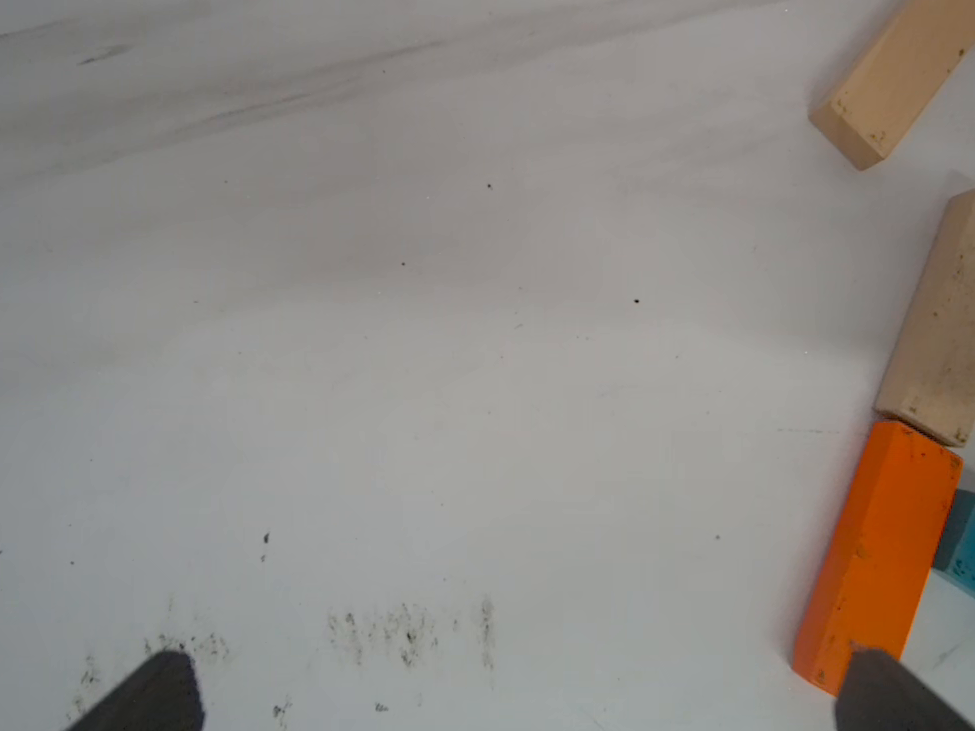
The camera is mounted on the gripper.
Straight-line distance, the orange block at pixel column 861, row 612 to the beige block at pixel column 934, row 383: 78 millimeters.
